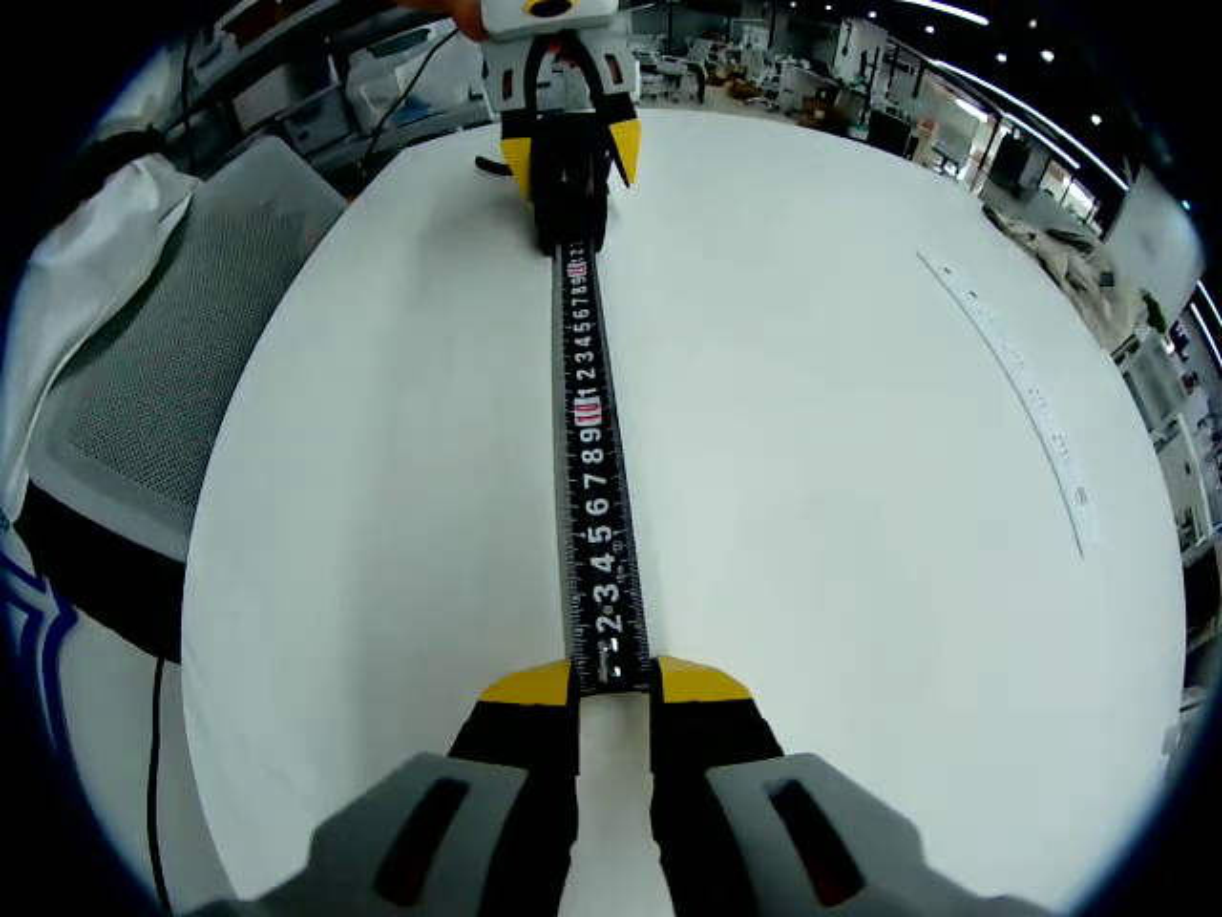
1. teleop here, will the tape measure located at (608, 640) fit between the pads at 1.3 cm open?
no
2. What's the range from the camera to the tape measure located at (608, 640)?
0.115 m, roughly.
